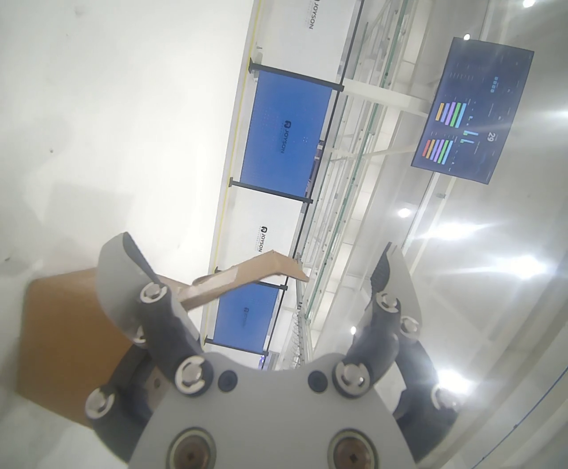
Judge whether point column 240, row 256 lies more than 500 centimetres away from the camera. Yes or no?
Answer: no
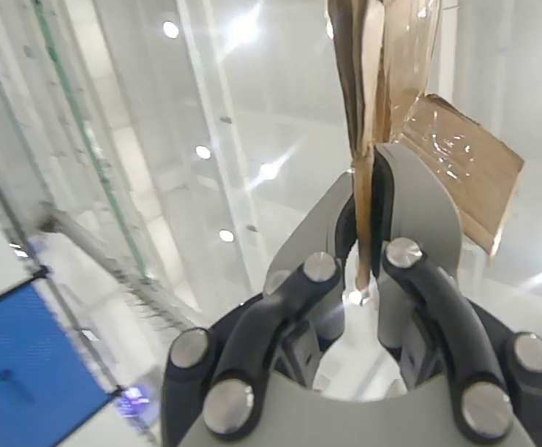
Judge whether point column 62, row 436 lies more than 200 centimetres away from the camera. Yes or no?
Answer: yes
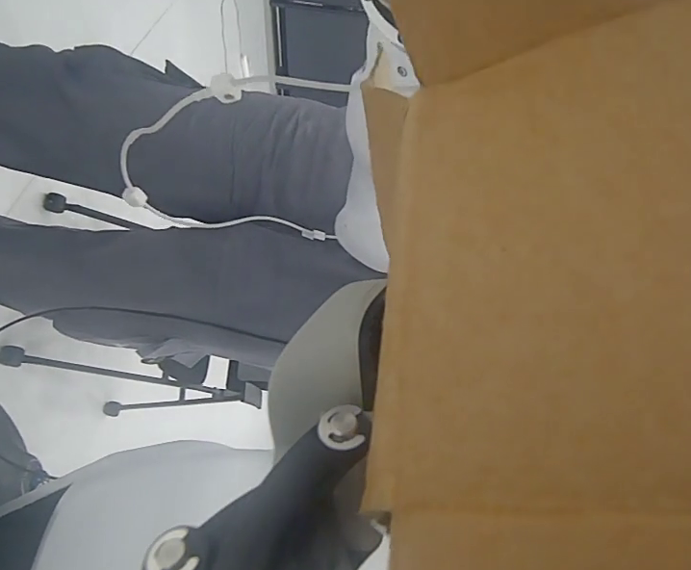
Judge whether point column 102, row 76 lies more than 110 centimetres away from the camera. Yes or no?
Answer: no
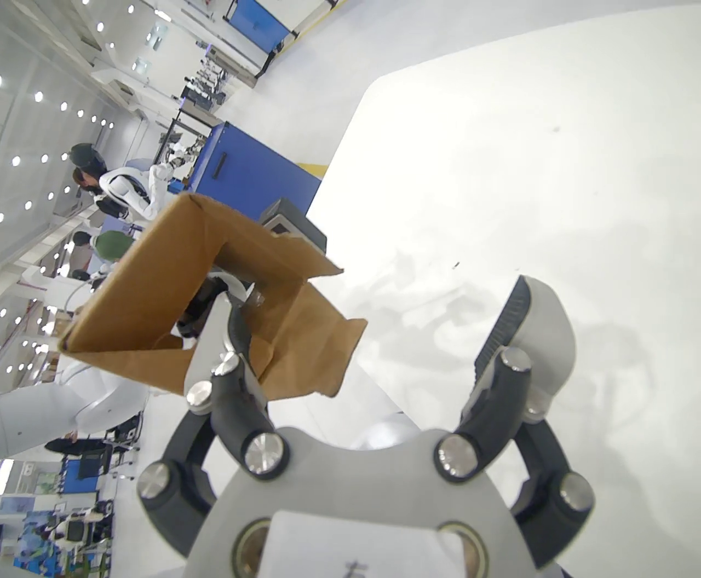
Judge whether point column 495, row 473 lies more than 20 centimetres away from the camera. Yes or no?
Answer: yes
